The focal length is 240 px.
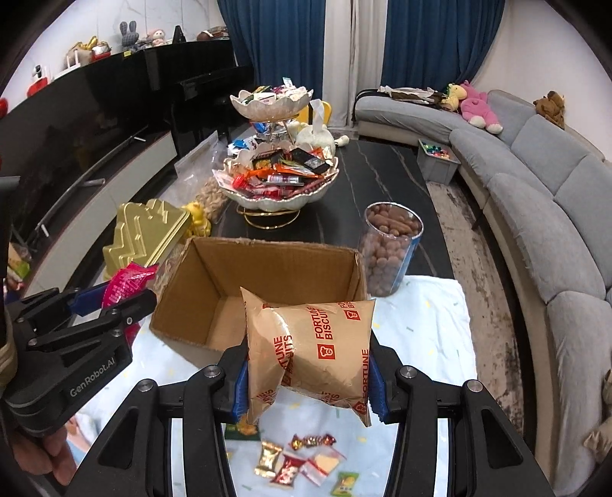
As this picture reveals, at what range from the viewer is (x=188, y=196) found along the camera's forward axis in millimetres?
508

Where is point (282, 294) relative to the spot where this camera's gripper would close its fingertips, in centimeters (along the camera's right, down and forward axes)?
(-4.4, 1.4, 24.6)

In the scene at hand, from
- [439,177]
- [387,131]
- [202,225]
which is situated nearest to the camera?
[202,225]

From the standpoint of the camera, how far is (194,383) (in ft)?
0.211

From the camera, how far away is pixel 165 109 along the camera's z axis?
1170 mm

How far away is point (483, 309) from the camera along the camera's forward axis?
813mm

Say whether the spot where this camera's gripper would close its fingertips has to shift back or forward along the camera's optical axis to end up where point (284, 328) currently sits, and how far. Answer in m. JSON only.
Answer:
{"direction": "back", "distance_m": 0.043}

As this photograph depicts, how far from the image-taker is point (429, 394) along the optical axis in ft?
0.194

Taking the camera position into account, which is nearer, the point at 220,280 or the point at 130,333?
the point at 130,333

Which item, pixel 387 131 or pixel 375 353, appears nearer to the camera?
pixel 375 353

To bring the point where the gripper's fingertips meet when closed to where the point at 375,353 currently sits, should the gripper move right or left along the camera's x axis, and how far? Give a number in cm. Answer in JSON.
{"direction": "right", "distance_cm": 2.5}

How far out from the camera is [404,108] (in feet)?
4.528

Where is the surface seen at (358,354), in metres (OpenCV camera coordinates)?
(0.019, 0.035, 0.084)

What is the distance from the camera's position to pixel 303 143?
1.919ft

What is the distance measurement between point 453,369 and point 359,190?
516 millimetres

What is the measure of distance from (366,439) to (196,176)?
2.055 ft

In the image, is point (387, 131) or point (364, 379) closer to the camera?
point (364, 379)

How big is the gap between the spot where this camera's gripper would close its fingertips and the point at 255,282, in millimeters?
244

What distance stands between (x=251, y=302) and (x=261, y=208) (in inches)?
15.15

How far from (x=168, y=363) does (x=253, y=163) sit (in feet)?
1.644

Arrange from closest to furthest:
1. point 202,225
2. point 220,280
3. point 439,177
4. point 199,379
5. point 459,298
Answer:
point 199,379 < point 220,280 < point 459,298 < point 202,225 < point 439,177

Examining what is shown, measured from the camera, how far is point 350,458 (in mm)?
240

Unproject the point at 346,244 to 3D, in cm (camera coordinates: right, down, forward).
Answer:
(8.0, -4.0, 50.3)

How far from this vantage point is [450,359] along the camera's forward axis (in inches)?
12.81

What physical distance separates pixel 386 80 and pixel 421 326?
2477 millimetres

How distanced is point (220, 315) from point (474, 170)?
56.23 inches

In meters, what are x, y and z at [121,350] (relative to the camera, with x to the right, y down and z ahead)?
(-0.093, 0.043, 0.083)
